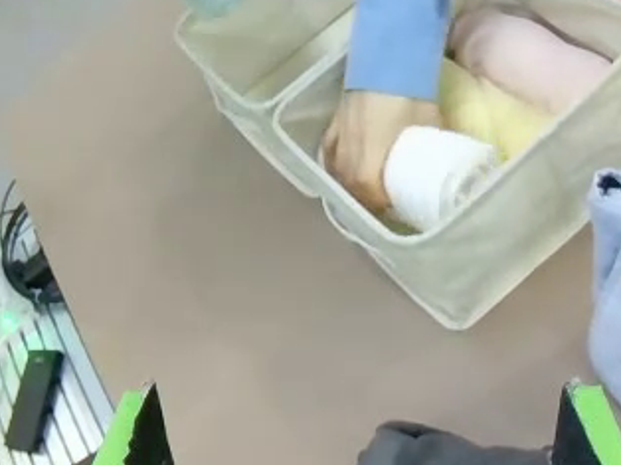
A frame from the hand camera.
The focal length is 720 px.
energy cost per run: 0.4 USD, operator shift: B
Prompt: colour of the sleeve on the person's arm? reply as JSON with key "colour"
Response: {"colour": "blue"}

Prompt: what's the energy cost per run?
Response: The energy cost per run is 0.4 USD.

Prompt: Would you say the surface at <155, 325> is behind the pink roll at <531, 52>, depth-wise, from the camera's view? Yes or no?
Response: yes

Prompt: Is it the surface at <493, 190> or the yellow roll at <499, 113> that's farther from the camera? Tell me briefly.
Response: Looks like the yellow roll at <499, 113>.

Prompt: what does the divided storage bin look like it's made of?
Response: It looks like it's made of fabric.

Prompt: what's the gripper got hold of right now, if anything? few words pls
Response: nothing clearly gripped, jaws look open

